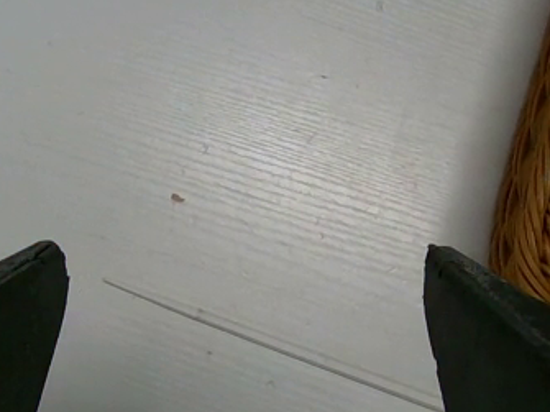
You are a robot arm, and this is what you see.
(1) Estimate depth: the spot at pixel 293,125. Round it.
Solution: 0.34 metres
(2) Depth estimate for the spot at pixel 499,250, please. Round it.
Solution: 0.32 metres
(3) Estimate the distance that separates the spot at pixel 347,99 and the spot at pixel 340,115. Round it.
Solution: 0.01 metres
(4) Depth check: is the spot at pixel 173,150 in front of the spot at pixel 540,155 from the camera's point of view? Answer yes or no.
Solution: no
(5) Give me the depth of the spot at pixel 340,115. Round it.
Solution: 0.34 metres
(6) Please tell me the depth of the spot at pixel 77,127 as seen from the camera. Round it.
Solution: 0.33 metres
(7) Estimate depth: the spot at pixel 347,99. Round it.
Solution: 0.35 metres
